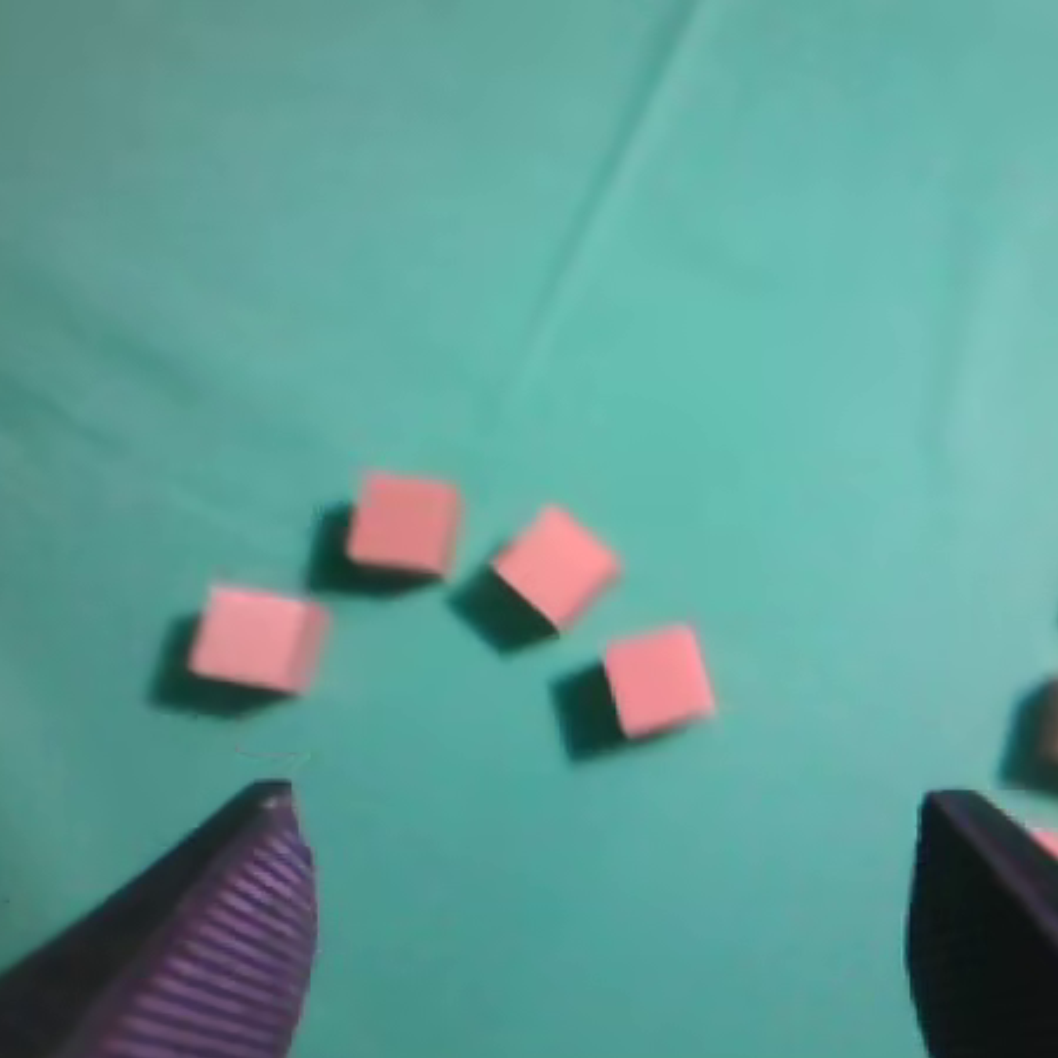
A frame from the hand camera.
Please report the distance between the lens and the pink cube at (259, 640).
(a) 369 millimetres
(b) 171 millimetres
a
Judging by the image, how wide do you think the pink cube at (259, 640) is?
(a) 38 millimetres
(b) 19 millimetres
(c) 9 millimetres
a
